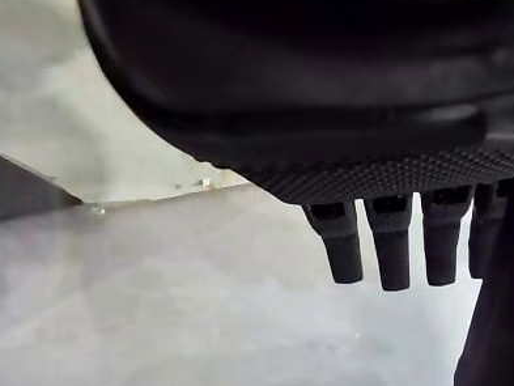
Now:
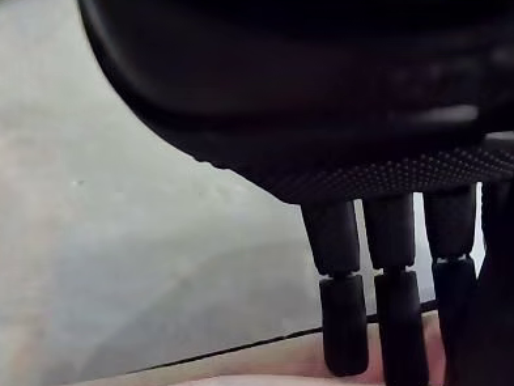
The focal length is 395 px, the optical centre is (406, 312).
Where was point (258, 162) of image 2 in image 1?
on the gripper
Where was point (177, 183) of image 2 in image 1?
[303, 346]
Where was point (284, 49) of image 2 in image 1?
on the gripper
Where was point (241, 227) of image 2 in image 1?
[346, 382]
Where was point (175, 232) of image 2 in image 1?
[295, 382]
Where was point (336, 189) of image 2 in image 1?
on the gripper
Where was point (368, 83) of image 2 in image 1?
on the gripper
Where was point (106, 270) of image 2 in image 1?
out of view
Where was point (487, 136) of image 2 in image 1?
on the gripper
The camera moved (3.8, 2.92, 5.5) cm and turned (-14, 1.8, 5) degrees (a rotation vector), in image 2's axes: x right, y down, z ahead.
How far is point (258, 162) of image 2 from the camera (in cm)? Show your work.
In image 1: it moves with the camera, so can't triangulate
Estimated depth ≈ 6.3 cm
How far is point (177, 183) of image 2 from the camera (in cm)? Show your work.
In image 1: (303, 346)
Lens distortion: small
Without the rotation = (303, 346) rotated by (14, -1.8, -5) degrees = (288, 258)
Disparity in x = 288 - 177 = 111 px
Pixels from centre = 288 - 406 = -118 px
Depth = (focal length × move right - pixels from centre × move ahead) / disparity = (395 × 3.8 - (-118) × 5.5) / 111 = (1501 - (-649)) / 111 = 2150 / 111 = 19.4 cm
